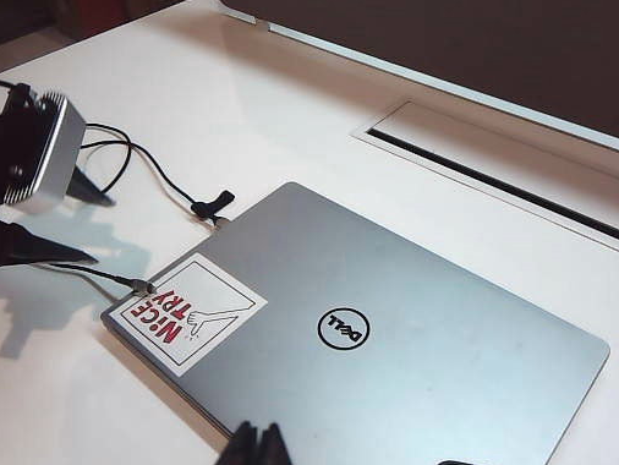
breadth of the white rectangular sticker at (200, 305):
3.5 inches.
